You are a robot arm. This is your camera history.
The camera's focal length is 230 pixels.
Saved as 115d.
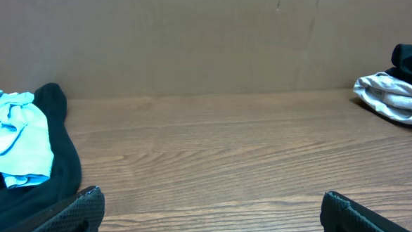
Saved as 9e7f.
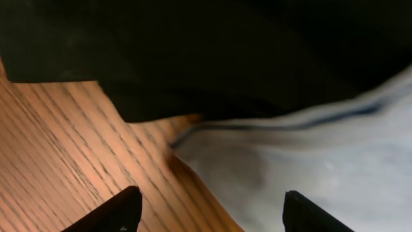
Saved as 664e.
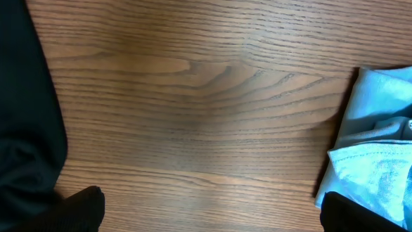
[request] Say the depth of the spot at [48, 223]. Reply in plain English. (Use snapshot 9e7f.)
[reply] Relative to the camera, the spot at [48, 223] sits at a depth of 128 mm.
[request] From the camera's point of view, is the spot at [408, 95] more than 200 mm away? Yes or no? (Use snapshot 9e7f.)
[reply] No.
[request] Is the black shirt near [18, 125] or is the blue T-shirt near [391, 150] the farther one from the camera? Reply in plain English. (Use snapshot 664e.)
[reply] Of the black shirt near [18, 125] and the blue T-shirt near [391, 150], the more remote from the camera is the black shirt.
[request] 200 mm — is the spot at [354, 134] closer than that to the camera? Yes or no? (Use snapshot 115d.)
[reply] No.
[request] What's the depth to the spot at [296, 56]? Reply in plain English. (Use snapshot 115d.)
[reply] By my estimate, the spot at [296, 56] is 604 mm from the camera.
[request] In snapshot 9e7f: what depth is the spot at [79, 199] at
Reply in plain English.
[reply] Measured from the camera, the spot at [79, 199] is 124 mm away.
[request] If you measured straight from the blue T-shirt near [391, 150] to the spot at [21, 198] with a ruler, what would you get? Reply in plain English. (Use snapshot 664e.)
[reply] The real-world distance between the blue T-shirt near [391, 150] and the spot at [21, 198] is approximately 377 mm.
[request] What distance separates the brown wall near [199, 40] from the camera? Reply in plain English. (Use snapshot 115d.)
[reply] Relative to the camera, the brown wall near [199, 40] sits at a depth of 550 mm.
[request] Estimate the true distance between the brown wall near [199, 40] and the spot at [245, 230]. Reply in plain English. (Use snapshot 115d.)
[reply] Straight-line distance, the brown wall near [199, 40] to the spot at [245, 230]: 427 mm.
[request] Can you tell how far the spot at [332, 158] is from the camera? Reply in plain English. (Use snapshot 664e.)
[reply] By my estimate, the spot at [332, 158] is 200 mm from the camera.
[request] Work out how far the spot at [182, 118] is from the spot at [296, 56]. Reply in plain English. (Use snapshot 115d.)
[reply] The distance of the spot at [182, 118] from the spot at [296, 56] is about 353 mm.
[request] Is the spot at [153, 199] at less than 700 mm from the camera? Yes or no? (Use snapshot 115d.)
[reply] Yes.
